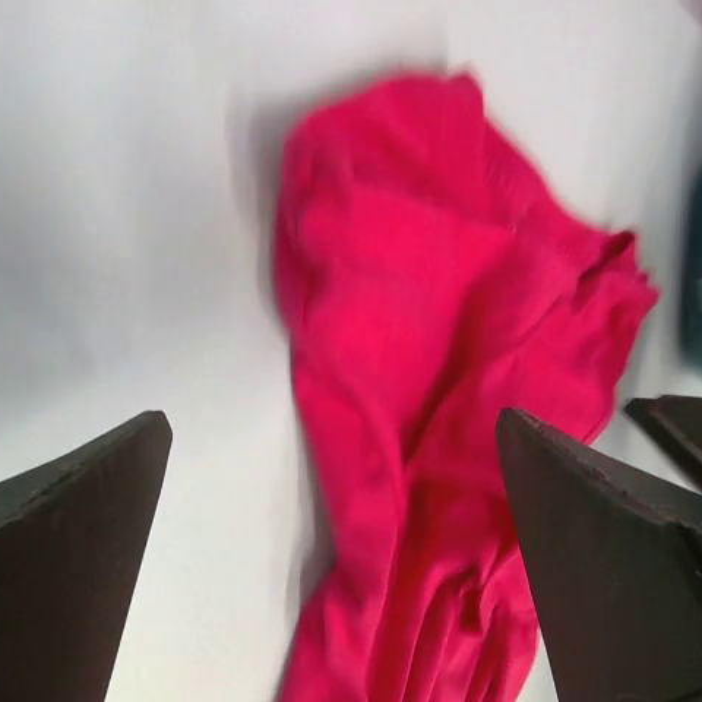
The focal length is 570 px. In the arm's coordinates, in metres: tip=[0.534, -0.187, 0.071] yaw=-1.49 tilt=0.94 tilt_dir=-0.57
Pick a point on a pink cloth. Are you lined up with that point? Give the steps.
Pink cloth: pixel (445, 299)
Spot straight below the gripper: (221, 381)
Gap right in the image ≈ 0.107 m
Gap up in the image ≈ 0.021 m
Image right, in the arm's axes = (cos(yaw), sin(yaw)) = (cos(-1.49), sin(-1.49)) = (0.081, -0.997)
Image up, in the arm's axes = (-sin(yaw), cos(yaw)) = (0.997, 0.081)
Move = gap right * image right + gap up * image up = 0.107 * (0.081, -0.997) + 0.021 * (0.997, 0.081) = (0.030, -0.105) m
Target = tip + move = (0.534, -0.187) + (0.030, -0.105) = (0.564, -0.292) m
Distance to move = sqrt(0.030^2 + (-0.105)^2) = 0.109 m
Lined up (within 0.02 m)? 0.109 >= 0.02, so no
